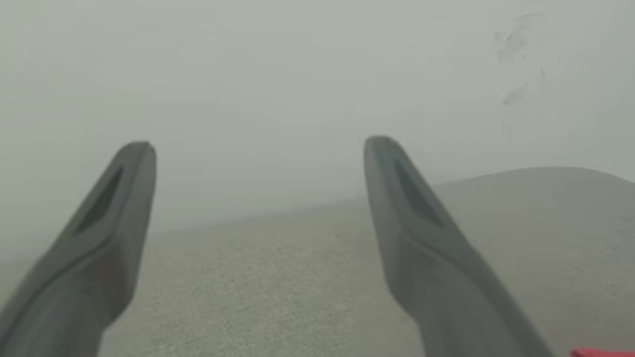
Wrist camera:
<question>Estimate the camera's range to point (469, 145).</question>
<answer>Roughly 31.9 inches from the viewpoint.</answer>
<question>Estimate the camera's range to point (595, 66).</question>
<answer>Roughly 34.1 inches from the viewpoint.</answer>
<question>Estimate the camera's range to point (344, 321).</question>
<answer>Roughly 13.8 inches from the viewpoint.</answer>
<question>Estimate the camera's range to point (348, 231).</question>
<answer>Roughly 18.0 inches from the viewpoint.</answer>
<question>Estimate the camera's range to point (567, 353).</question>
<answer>Roughly 13.5 inches from the viewpoint.</answer>
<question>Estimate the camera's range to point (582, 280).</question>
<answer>Roughly 16.3 inches from the viewpoint.</answer>
